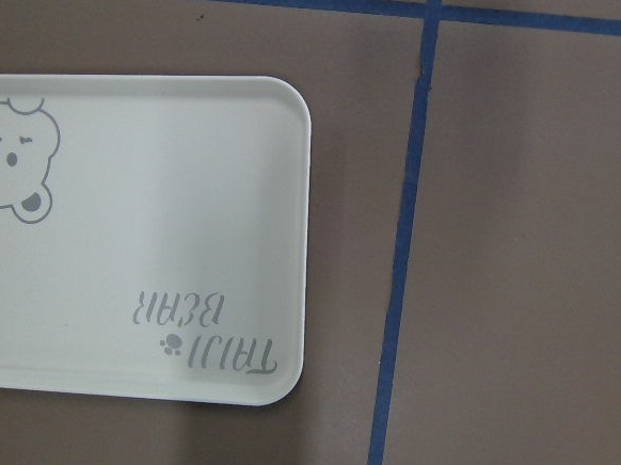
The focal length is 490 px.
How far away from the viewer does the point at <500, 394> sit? 0.333 meters
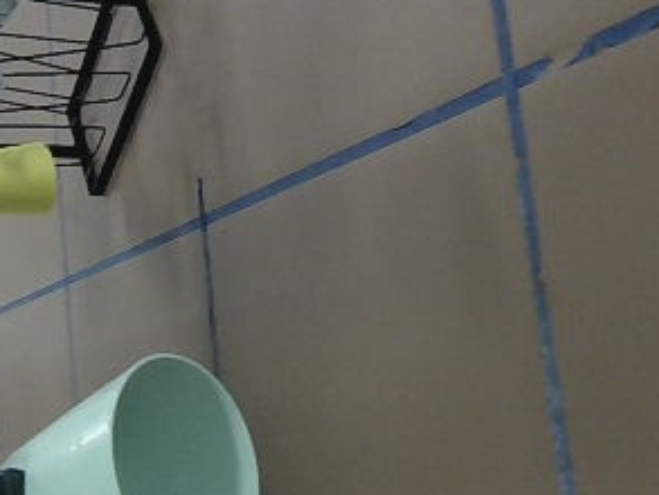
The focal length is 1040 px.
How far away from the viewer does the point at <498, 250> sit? 0.573 meters
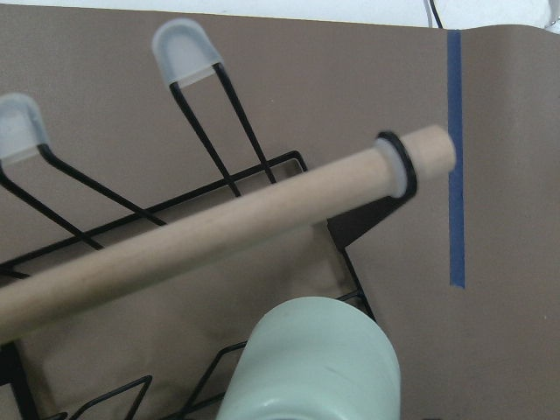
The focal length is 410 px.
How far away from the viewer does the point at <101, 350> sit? 0.271 meters
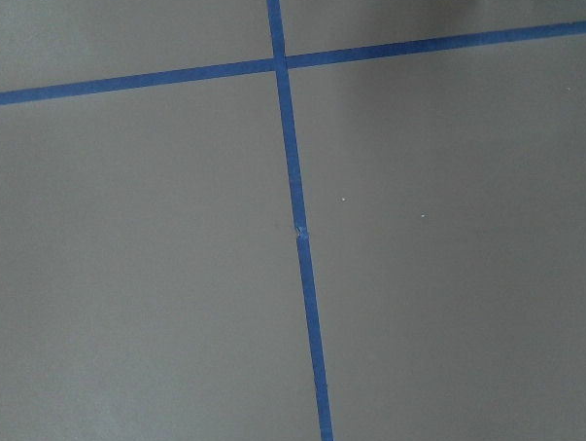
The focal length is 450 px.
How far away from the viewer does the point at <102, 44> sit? 0.361 meters
